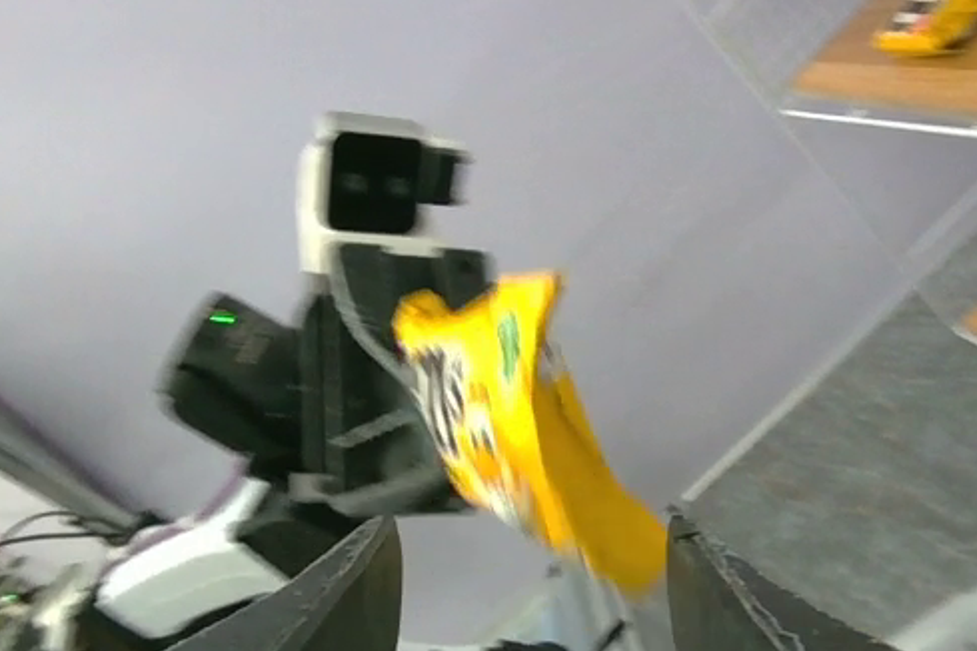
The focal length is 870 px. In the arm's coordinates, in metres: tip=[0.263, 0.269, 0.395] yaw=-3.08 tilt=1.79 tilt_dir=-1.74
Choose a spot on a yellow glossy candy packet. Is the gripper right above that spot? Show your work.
Yellow glossy candy packet: pixel (494, 386)
Spot straight below the gripper: below the picture
Gap right in the picture ≈ 0.001 m
Gap up in the picture ≈ 0.036 m
Picture right, in the arm's axes = (cos(yaw), sin(yaw)) = (cos(-3.08), sin(-3.08)) = (-0.998, -0.062)
Picture up, in the arm's axes = (-sin(yaw), cos(yaw)) = (0.062, -0.998)
Move = gap right × picture right + gap up × picture up = 0.001 × (-0.998, -0.062) + 0.036 × (0.062, -0.998) = (0.001, -0.036) m
Goal = tip + move = (0.263, 0.269) + (0.001, -0.036) = (0.264, 0.233) m
Distance to move = √(0.001² + (-0.036)²) = 0.036 m
Lined up (within 0.02 m)? 0.036 ≥ 0.02, so no
